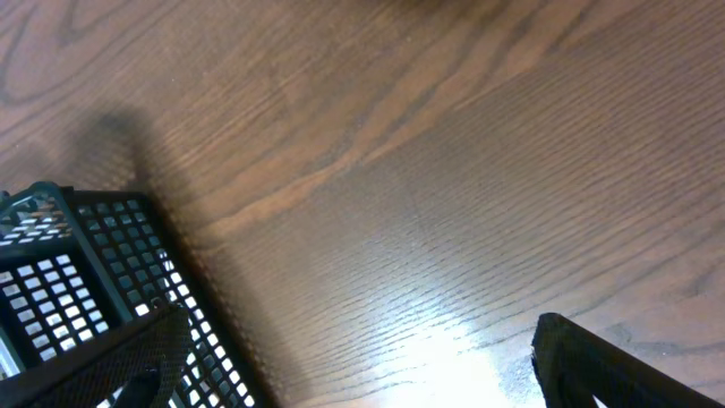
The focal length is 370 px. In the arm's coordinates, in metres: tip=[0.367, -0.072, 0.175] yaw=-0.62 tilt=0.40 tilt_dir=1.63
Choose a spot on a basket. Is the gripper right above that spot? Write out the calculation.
Basket: at (92, 261)
Spot straight below the gripper: (424, 220)
Error right in the picture ≈ -0.218 m
Error up in the picture ≈ -0.027 m
Picture right, in the arm's axes = (cos(yaw), sin(yaw)) = (cos(-0.62), sin(-0.62)) = (0.814, -0.581)
Picture up, in the arm's axes = (-sin(yaw), cos(yaw)) = (0.581, 0.814)
Move = error right · picture right + error up · picture up = -0.218 · (0.814, -0.581) + (-0.027) · (0.581, 0.814) = (-0.193, 0.105) m
New position = tip + move = (0.367, -0.072) + (-0.193, 0.105) = (0.174, 0.033) m
Length of the move = √((-0.193)² + 0.105²) = 0.220 m
Lined up (within 0.02 m)? 0.220 ≥ 0.02, so no
